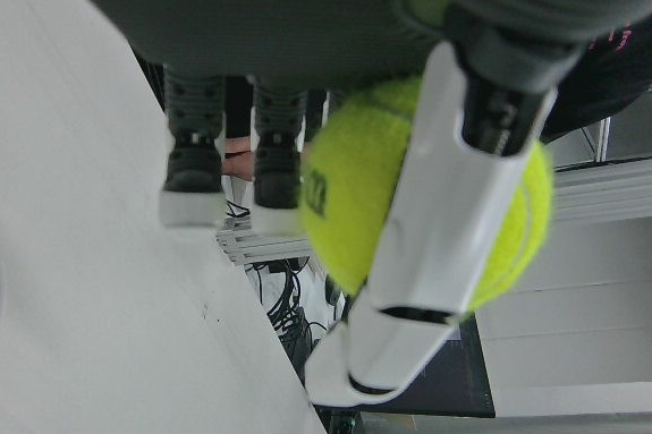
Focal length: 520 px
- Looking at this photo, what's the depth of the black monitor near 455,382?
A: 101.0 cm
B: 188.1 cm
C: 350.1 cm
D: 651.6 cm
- A
